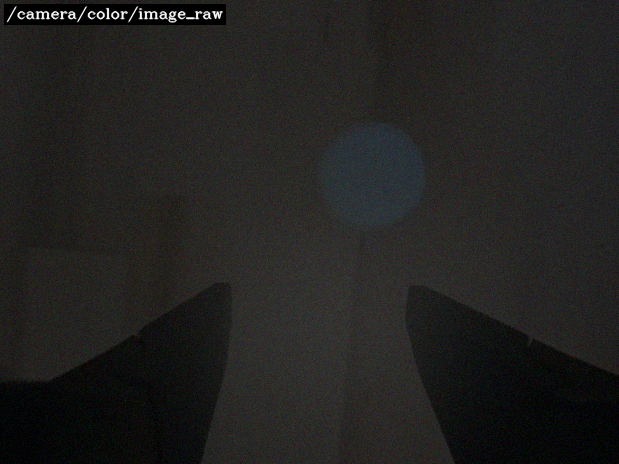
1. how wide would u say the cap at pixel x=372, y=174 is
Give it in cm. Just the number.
2.7
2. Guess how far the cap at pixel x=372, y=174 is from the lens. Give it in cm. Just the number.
10.9
